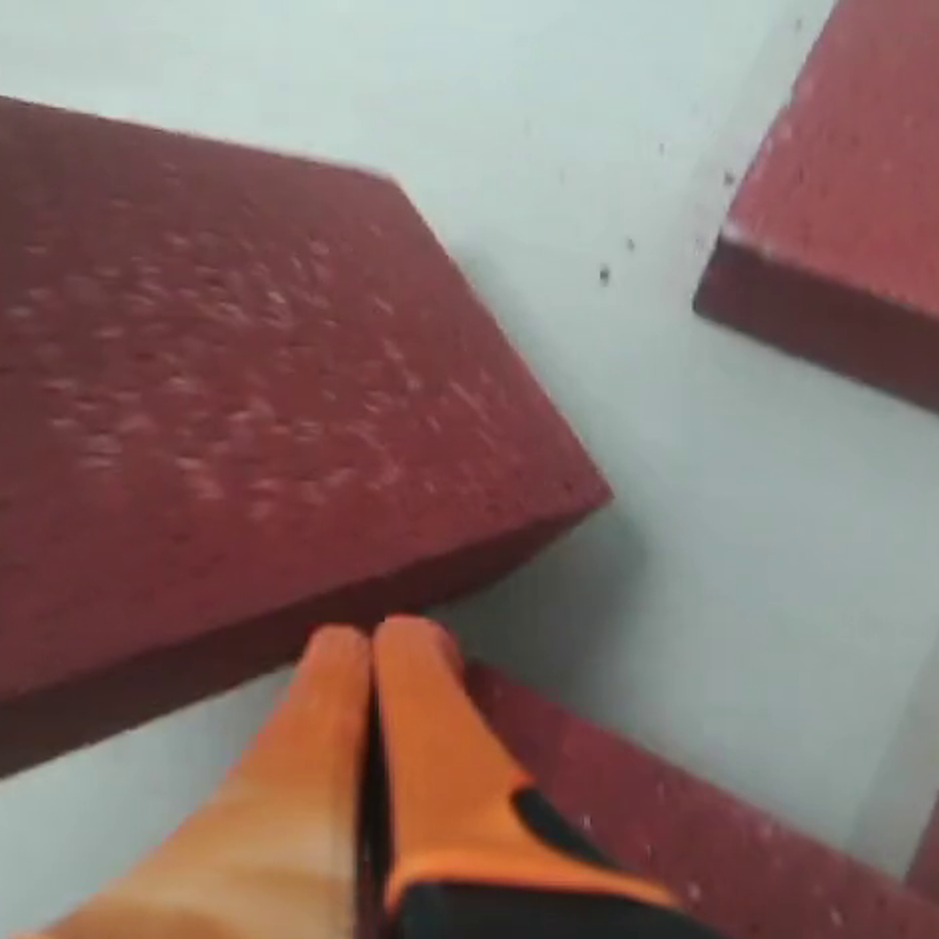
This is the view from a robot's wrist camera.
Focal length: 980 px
What's the approach distance from the fingertips to the speckled brick seen at (x=870, y=254)?
13.7 cm.
left or right for the speckled brick seen at (x=870, y=254)
Right.
The speckled brick seen at (x=870, y=254) - up or down from the gripper's centerline in the wrist image?
Up.
